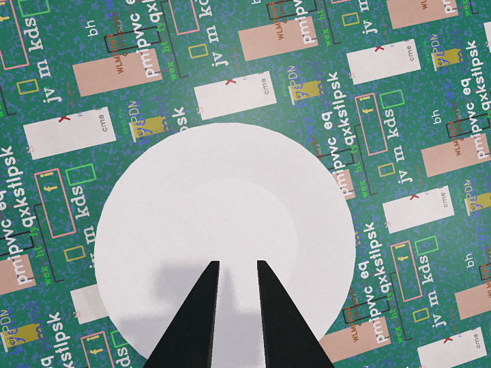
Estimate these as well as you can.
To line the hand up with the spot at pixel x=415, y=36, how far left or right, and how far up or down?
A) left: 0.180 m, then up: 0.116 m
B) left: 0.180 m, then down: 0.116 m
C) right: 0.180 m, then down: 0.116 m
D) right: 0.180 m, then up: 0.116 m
D)
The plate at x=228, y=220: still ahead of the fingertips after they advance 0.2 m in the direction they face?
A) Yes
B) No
B)
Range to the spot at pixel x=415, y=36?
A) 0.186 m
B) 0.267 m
B)
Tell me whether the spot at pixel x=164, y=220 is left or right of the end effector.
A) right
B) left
B)
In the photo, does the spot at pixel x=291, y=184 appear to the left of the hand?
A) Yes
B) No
B)
